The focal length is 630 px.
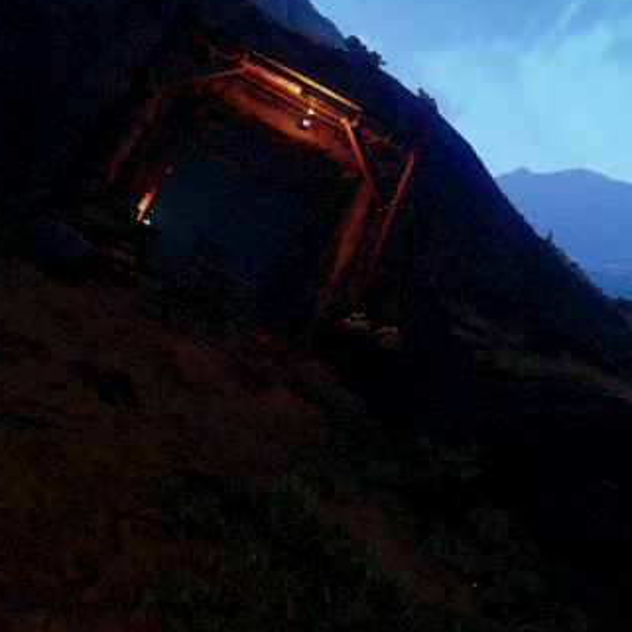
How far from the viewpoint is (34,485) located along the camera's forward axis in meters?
3.15

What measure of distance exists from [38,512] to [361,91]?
14438 mm

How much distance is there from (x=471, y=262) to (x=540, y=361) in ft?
12.3

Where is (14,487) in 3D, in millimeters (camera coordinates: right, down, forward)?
(-1449, 802, 3031)

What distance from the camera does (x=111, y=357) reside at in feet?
21.4

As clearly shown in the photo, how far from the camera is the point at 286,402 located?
8633 millimetres

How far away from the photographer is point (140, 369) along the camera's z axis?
266 inches

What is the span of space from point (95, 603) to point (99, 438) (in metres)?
1.74

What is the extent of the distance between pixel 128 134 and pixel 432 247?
22.0 feet

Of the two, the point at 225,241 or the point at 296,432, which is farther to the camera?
the point at 225,241

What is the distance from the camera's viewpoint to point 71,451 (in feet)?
12.4

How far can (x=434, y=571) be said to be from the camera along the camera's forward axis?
18.1 ft

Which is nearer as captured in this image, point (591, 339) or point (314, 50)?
point (591, 339)

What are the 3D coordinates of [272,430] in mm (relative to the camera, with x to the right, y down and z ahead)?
(-516, 1217, 7230)

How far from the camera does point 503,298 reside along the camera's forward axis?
13.7 metres

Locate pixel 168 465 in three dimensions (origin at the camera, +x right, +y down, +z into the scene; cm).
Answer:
(-104, 100, 446)

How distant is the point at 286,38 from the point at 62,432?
1439 cm

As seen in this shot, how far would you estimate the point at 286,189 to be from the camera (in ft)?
58.6

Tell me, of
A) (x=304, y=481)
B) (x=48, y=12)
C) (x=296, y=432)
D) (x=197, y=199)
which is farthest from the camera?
(x=197, y=199)

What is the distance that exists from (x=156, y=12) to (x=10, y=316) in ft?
33.5

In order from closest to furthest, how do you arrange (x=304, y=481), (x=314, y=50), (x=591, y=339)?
(x=304, y=481), (x=591, y=339), (x=314, y=50)

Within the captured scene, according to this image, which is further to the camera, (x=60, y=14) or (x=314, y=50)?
(x=314, y=50)

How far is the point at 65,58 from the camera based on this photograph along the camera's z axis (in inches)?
468
